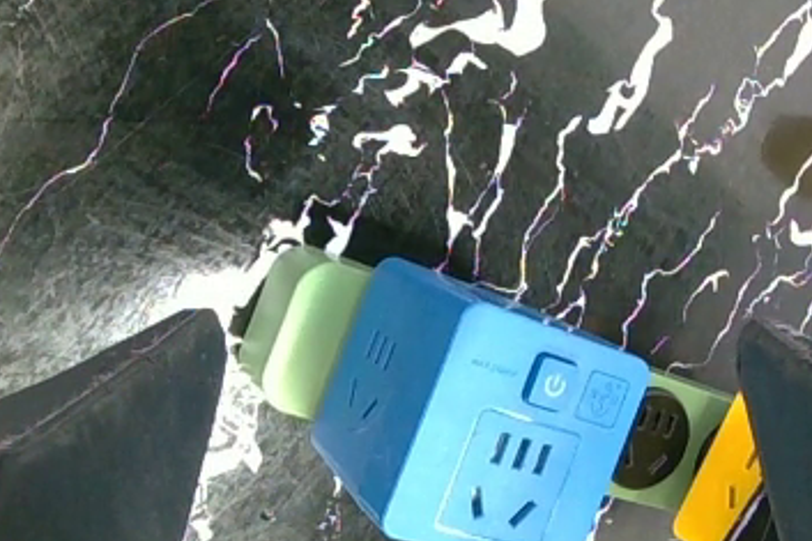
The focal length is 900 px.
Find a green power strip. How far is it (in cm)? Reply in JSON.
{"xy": [313, 291], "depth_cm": 25.3}
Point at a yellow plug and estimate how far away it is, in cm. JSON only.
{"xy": [728, 479], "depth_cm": 29.9}
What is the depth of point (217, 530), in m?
0.279
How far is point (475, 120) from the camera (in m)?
0.301
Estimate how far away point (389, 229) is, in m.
0.292
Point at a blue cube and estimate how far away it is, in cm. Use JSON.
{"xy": [477, 417], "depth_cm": 21.1}
